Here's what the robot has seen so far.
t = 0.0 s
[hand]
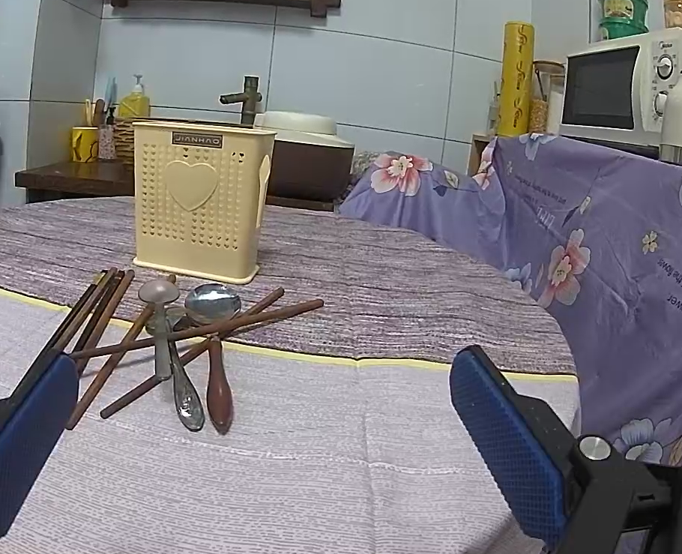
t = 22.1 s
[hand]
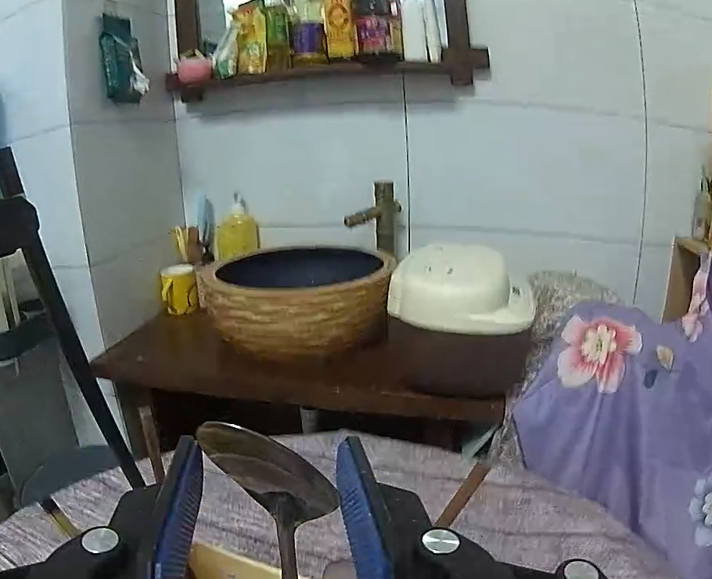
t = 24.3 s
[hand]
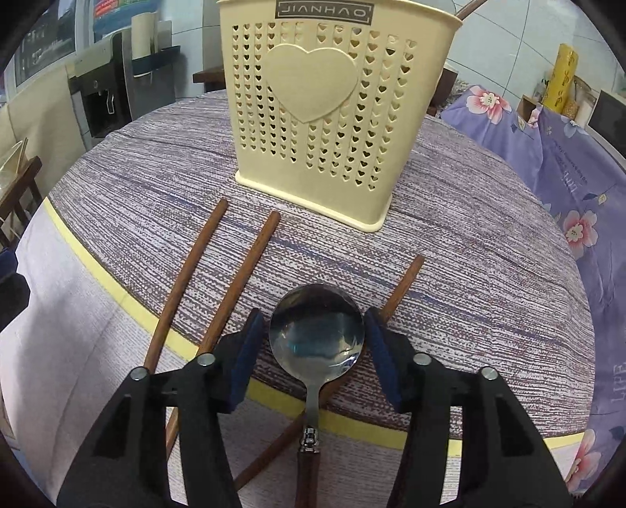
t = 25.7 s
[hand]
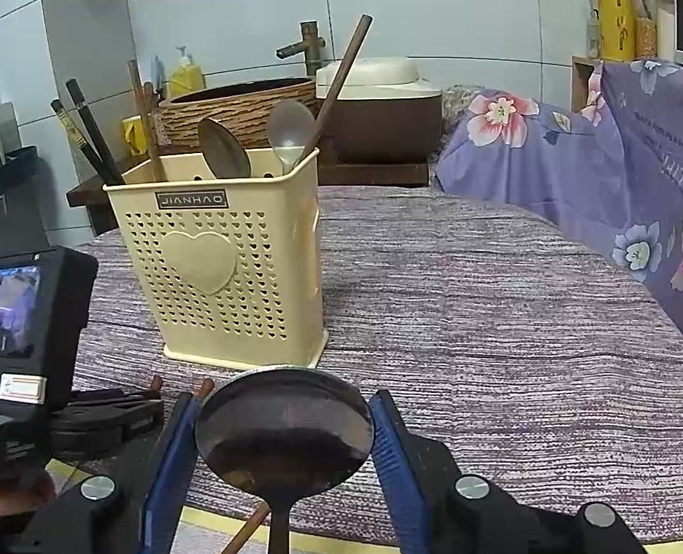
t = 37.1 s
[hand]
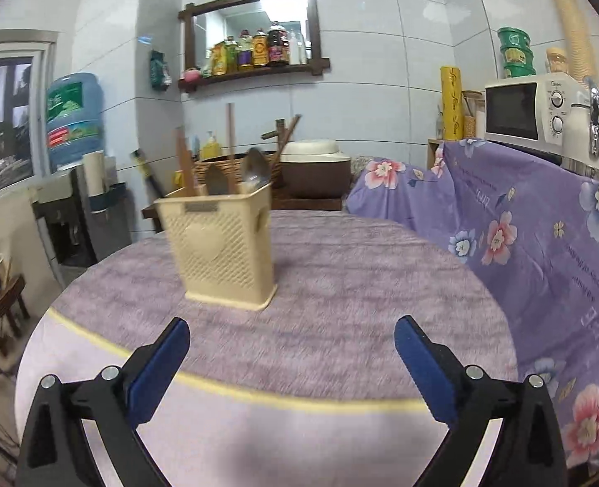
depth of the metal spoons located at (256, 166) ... 29.6 centimeters
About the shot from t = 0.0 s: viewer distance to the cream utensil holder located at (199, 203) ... 43.7 centimeters
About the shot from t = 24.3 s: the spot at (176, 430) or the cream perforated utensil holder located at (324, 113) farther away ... the cream perforated utensil holder located at (324, 113)
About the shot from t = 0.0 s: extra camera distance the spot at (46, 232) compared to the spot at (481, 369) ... 40.4 centimeters
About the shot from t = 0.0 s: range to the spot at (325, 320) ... 41.2 centimeters
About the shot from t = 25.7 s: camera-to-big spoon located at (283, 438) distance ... 9.7 centimeters
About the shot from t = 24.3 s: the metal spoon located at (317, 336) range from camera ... 10.5 centimeters
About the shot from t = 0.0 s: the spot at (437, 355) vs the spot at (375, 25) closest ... the spot at (437, 355)
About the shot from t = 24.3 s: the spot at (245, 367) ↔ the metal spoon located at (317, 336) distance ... 3.6 centimeters
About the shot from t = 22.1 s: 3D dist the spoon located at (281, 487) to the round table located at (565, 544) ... 42.7 centimeters
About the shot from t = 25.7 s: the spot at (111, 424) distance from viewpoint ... 17.7 centimeters
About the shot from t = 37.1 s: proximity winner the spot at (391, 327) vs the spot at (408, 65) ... the spot at (391, 327)
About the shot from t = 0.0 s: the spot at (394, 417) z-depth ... 28.2 centimeters
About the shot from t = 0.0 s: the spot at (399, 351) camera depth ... 36.7 centimeters
